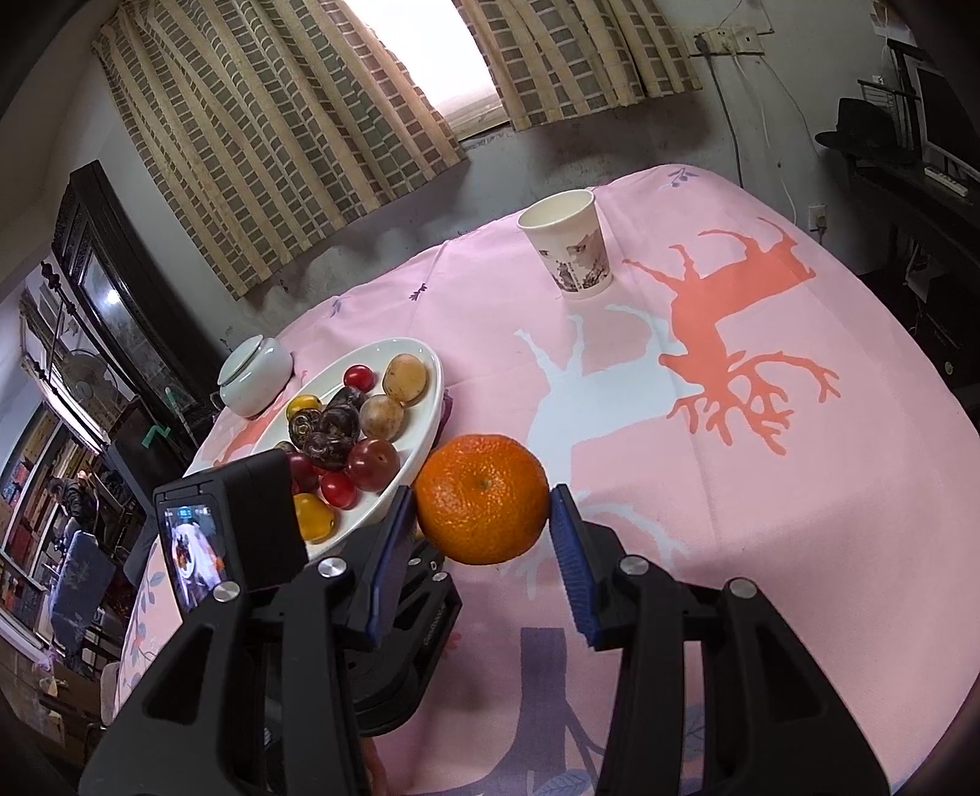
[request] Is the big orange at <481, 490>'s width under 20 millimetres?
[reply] Nope
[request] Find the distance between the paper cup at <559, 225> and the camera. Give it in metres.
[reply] 0.270
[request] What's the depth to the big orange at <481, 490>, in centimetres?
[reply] 11.2
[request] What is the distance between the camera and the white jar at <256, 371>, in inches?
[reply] 19.4
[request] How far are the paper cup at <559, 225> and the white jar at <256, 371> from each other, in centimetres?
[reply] 46.9
